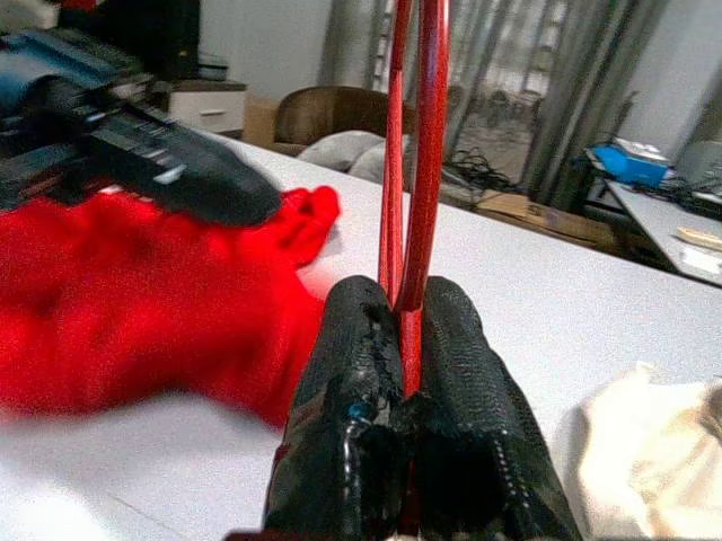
Would the surface at (181, 443) be farther from the viewpoint than the surface at (641, 410)? Write 1 for yes and 0 for no. -> 0
Would the surface at (191, 249) be farther from the viewpoint than the surface at (113, 112)? Write 1 for yes and 0 for no. -> 1
Would the surface at (297, 296) be farther from the viewpoint than the surface at (467, 365)? Write 1 for yes and 0 for no. -> 1
